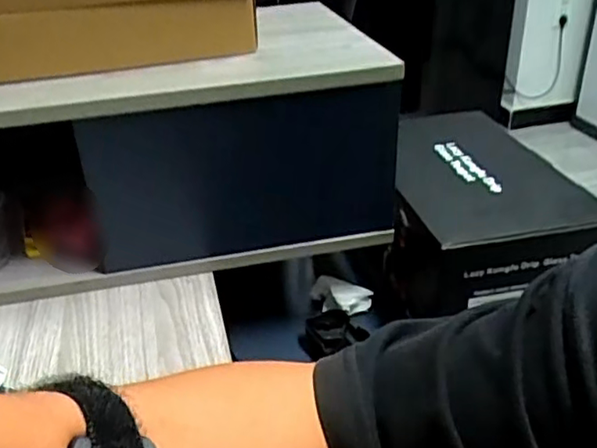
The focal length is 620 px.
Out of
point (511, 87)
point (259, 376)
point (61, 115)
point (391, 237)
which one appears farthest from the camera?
point (511, 87)

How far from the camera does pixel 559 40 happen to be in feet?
7.738

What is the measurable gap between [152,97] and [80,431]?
1.332 ft

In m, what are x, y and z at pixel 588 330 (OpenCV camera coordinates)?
(0.106, 0.039, 0.232)

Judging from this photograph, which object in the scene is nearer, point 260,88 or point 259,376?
point 259,376

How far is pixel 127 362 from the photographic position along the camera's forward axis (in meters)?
0.534

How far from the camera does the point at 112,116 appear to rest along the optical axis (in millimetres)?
544

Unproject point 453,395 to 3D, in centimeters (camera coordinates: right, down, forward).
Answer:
(6.2, 6.8, 25.2)

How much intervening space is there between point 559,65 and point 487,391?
242.5 centimetres

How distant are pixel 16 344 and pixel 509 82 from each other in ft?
6.867

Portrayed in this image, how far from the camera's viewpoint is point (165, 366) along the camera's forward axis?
534 mm

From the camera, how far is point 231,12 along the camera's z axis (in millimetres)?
638

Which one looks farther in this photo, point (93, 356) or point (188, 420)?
point (93, 356)

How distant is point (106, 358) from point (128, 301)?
80 mm

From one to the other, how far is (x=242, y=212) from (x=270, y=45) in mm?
185

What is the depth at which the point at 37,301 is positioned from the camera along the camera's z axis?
23.91 inches

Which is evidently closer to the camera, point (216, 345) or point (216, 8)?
point (216, 345)

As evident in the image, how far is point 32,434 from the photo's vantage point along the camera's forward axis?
0.554ft

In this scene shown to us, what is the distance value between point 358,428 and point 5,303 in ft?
1.525

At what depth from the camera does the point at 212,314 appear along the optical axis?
1.925 ft

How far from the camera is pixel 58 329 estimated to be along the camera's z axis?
57.3 cm

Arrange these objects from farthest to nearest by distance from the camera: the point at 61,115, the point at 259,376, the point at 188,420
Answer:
the point at 61,115 > the point at 259,376 > the point at 188,420

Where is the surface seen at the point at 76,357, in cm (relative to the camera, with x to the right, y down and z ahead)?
(-19.7, 11.8, 54.0)
